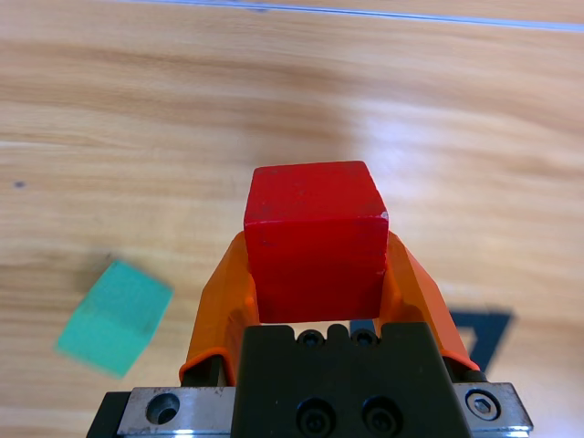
### How far do you reckon the point at x=310, y=29 is from the red cube at pixel x=315, y=236?
9.7 centimetres

### Along the viewing direction, how far away is the red cube at pixel x=315, y=236?
10.5 centimetres

### Tell me how far into the scene the green cube at pixel x=115, y=317 sits, measured from the camera.
18.4 centimetres

### Does the point at x=547, y=296 or the point at x=310, y=29 sit farther from the camera?
the point at x=547, y=296

